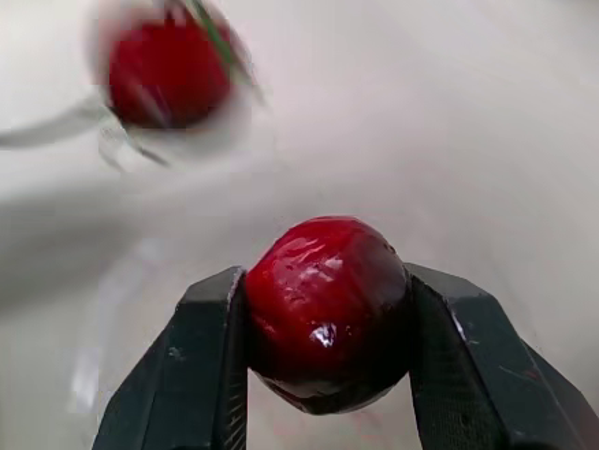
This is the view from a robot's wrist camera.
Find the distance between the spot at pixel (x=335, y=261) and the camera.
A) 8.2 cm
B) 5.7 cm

A

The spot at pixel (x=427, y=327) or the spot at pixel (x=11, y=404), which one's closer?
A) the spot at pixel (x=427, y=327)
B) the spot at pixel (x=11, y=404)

A

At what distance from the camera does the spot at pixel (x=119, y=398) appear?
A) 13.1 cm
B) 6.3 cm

B

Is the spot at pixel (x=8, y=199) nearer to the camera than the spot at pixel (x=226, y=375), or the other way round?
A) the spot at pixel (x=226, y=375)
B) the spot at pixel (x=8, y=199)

A

